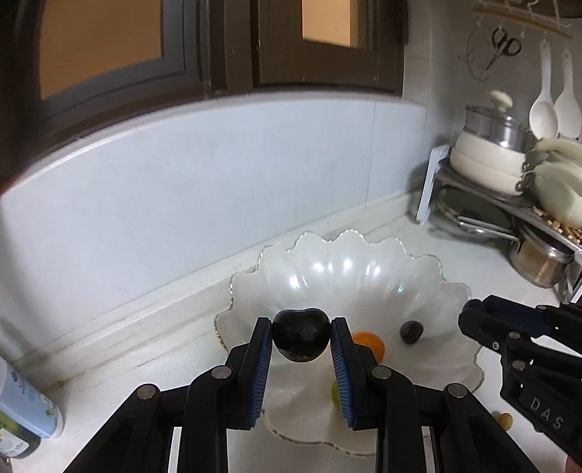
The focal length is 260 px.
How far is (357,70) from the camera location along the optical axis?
38.2 cm

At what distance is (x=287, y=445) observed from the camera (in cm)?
18.2

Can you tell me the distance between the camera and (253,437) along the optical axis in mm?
190

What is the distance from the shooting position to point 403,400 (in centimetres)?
5.4

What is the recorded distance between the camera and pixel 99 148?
0.177 metres

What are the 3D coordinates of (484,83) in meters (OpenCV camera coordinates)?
(0.395, -0.336, 0.346)

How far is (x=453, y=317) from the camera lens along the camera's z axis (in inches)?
9.57

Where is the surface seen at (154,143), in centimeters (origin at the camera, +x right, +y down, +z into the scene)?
(-13.1, -9.2, 21.1)

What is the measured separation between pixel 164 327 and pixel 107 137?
0.238 metres

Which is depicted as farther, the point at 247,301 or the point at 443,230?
the point at 443,230

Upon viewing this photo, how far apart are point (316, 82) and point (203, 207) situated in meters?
0.262

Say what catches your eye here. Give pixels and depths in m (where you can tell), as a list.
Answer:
- metal rack [488, 193]: 0.348 m
- cream pot [487, 160]: 0.337 m
- orange fruit [370, 343]
- small dark fruit [411, 331]: 0.254 m
- pale kettle [566, 189]
- white bowl [345, 264]: 0.344 m

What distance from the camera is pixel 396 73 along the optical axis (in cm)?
43.3

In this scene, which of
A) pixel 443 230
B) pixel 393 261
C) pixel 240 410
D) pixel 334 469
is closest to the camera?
pixel 240 410

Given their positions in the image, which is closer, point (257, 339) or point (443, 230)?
point (257, 339)

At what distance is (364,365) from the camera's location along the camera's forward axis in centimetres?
7.6

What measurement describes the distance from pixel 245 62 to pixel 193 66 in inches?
3.66

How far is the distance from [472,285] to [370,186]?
0.253 metres
